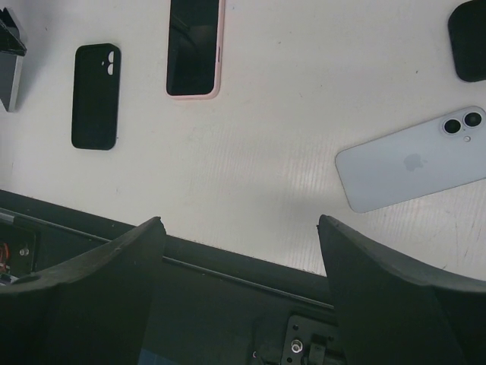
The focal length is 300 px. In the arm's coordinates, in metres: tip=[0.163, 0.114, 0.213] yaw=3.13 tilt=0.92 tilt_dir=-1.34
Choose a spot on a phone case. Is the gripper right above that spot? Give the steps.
Phone case: at (99, 61)
Spot straight below the gripper: (297, 201)
Offset right in the picture ≈ -0.286 m
Offset up in the picture ≈ 0.202 m
Picture right, in the arm's axes = (cos(yaw), sin(yaw)) = (cos(3.13), sin(3.13)) = (-1.000, 0.012)
Picture up, in the arm's axes = (-sin(yaw), cos(yaw)) = (-0.012, -1.000)
Move = offset right * picture right + offset up * picture up = -0.286 * (-1.000, 0.012) + 0.202 * (-0.012, -1.000) = (0.284, -0.205) m
New position = tip + move = (0.163, 0.114) + (0.284, -0.205) = (0.447, -0.091) m
Length of the move = sqrt(0.284^2 + (-0.205)^2) = 0.350 m
Lined up (within 0.02 m)? 0.350 >= 0.02, so no
